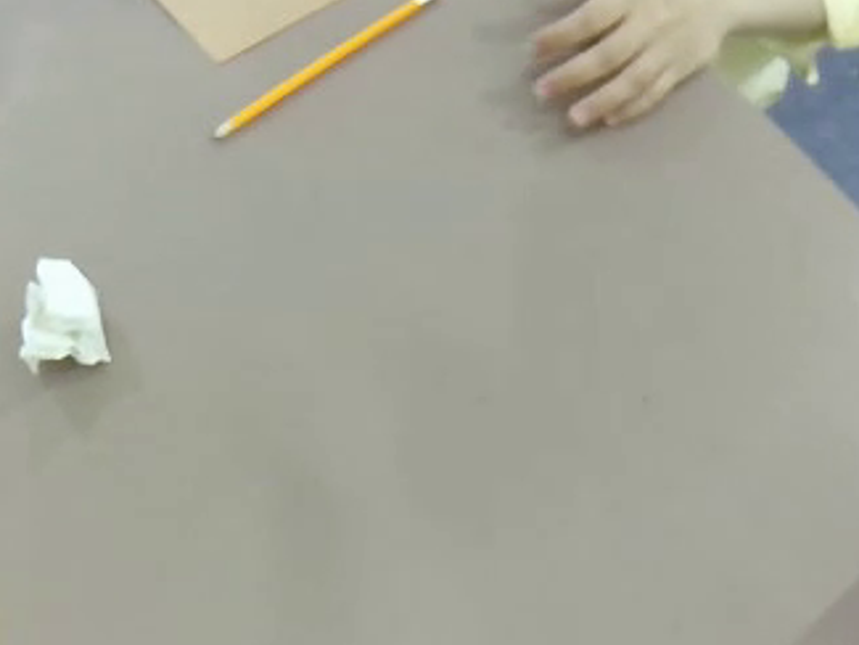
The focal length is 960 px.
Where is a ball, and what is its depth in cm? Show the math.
Pixel: (67, 318)
Opposite edges: (56, 261), (65, 361)
Apparent size = √((65 − 56)² + (361 − 261)²) = 100 px
Physical size ≈ 5.4 cm
Distance = focal length × physical size / apparent size = 960 × 5.4 / 100 = 51.8 cm
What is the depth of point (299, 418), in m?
0.504
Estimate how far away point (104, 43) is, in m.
0.587
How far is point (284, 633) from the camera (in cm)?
47.1
